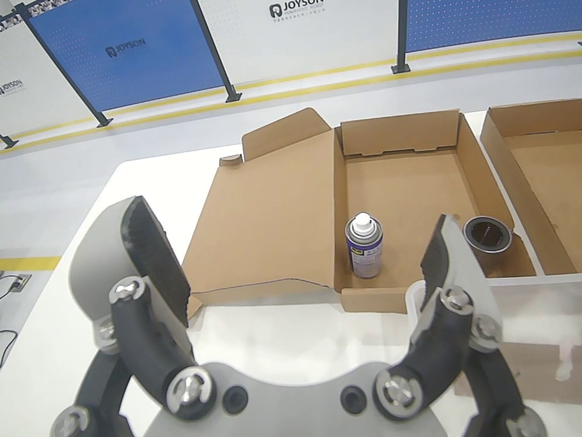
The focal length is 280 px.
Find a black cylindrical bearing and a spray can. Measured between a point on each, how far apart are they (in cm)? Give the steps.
Black cylindrical bearing: pixel (488, 236), depth ≈ 33.0 cm
Spray can: pixel (363, 245), depth ≈ 32.5 cm
Gap across the image ≈ 15.2 cm
Depth gap = 33.0 − 32.5 = 0.5 cm
Straight-line distance = √(gap across the image² + depth gap²) = √(15.2² + 0.5²) = 15.2 cm
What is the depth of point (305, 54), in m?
2.309
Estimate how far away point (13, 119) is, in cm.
292.8
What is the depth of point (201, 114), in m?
2.439
